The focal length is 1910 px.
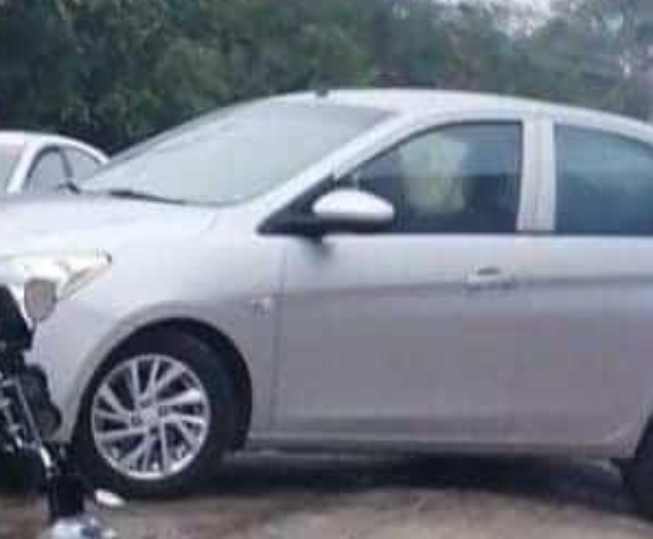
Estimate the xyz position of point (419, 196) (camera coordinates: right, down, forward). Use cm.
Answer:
(39, -31, 798)

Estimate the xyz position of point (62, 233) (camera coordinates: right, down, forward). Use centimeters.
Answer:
(-100, -14, 724)

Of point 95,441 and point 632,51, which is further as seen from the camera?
point 632,51

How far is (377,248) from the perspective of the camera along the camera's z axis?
7740mm

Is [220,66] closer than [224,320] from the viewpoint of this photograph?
No

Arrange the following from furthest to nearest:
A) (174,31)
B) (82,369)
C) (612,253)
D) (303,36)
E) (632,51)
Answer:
1. (632,51)
2. (303,36)
3. (174,31)
4. (612,253)
5. (82,369)

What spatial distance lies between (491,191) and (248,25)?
85.9 ft

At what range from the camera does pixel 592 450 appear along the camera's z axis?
847 centimetres

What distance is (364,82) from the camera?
3894cm

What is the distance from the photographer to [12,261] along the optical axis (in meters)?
7.04

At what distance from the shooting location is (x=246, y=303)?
7.37m

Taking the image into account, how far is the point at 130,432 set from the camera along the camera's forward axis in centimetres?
722

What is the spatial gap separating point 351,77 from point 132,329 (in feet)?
101

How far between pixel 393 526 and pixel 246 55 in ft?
88.2

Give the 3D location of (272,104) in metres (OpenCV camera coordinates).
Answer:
(-0.24, -0.74, 8.58)

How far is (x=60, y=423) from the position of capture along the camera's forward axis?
6.56 metres

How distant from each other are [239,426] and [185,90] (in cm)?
2142

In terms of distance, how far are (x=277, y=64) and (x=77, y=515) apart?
29.8 metres

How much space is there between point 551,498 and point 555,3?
55.1 metres

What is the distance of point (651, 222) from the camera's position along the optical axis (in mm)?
8622

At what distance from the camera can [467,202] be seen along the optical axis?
26.6 feet

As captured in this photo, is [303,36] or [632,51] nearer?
[303,36]

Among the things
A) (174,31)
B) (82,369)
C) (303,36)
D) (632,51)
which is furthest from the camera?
(632,51)
